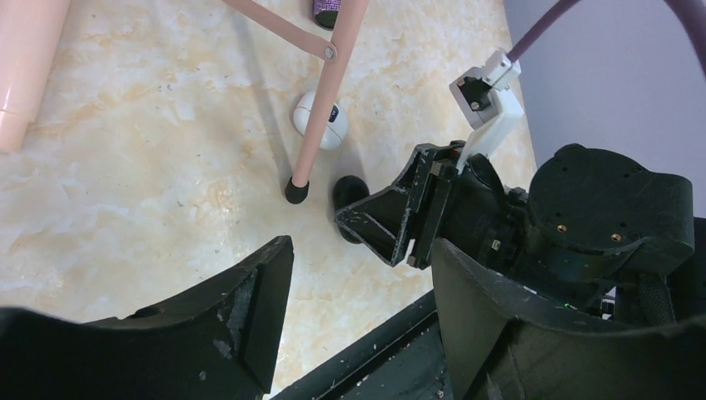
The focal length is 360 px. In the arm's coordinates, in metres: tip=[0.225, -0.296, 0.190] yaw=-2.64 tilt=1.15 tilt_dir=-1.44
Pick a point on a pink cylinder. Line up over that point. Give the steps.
Pink cylinder: at (32, 18)
Spot straight below the gripper: (217, 248)
Error right in the picture ≈ -0.121 m
Error up in the picture ≈ 0.125 m
Picture right, in the arm's axes = (cos(yaw), sin(yaw)) = (cos(-2.64), sin(-2.64)) = (-0.877, -0.481)
Picture up, in the arm's axes = (-sin(yaw), cos(yaw)) = (0.481, -0.877)
Move = error right · picture right + error up · picture up = -0.121 · (-0.877, -0.481) + 0.125 · (0.481, -0.877) = (0.166, -0.051) m
Goal = tip + move = (0.225, -0.296) + (0.166, -0.051) = (0.391, -0.347) m
Distance to move = √(0.166² + (-0.051)²) = 0.174 m
Lined up to begin with (within 0.02 m)? 0.174 ≥ 0.02, so no
